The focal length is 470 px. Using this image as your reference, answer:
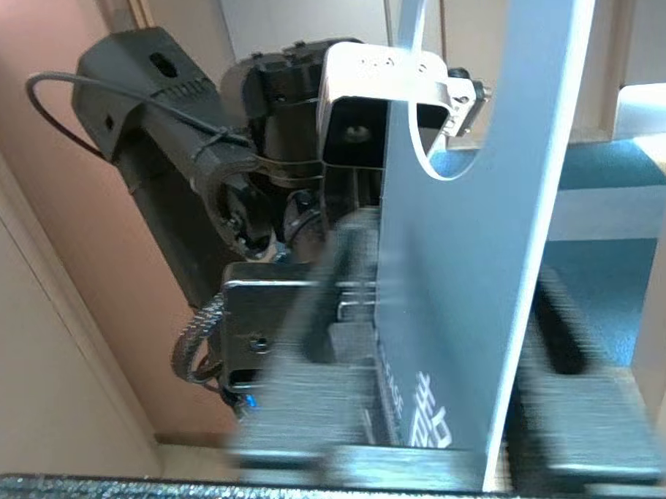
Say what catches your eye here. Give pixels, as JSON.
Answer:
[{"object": "card", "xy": [468, 277]}]

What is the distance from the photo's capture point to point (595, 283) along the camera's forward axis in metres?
1.578

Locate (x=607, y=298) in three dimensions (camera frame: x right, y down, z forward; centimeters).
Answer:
(92.0, 16.5, 150.1)

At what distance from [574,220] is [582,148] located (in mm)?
825

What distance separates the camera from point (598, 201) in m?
2.028

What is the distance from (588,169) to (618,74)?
0.625 meters

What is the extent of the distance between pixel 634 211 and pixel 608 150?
703 millimetres

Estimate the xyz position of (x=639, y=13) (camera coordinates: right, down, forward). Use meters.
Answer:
(1.600, -1.238, 2.309)

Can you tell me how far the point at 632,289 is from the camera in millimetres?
1507

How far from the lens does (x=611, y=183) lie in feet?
6.998

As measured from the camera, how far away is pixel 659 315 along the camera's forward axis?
3.290 feet

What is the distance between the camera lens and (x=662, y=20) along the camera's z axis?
7.592 feet

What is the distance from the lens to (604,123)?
100.92 inches
